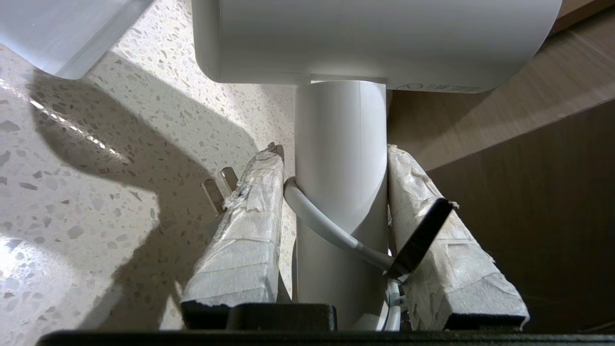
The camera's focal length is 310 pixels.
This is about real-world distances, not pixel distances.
**I'd like to know the distance between point (217, 116) and point (476, 147). Use a full sentence.**
The actual distance between point (217, 116) and point (476, 147) is close to 29.9 cm.

**I'm wondering how far point (163, 216) is from point (403, 76). Use a full sentence.**
The real-world distance between point (403, 76) and point (163, 216) is approximately 12.8 cm.

**How much farther off is point (217, 116) than point (403, 76)? Use a full sentence.**
Depth-wise, point (217, 116) exceeds point (403, 76) by 11.5 cm.

**Quick one: point (174, 99) nearer the lens than point (438, 262)? Write 1 for yes and 0 for no.**
0

**What's the camera depth reading for point (476, 147)? Use a full sentence.**
Point (476, 147) sits 36.3 cm from the camera.

**Checking: how far is point (345, 208) from my camera right now? Use a full sentence.**
The distance from the camera to point (345, 208) is 10.9 cm.

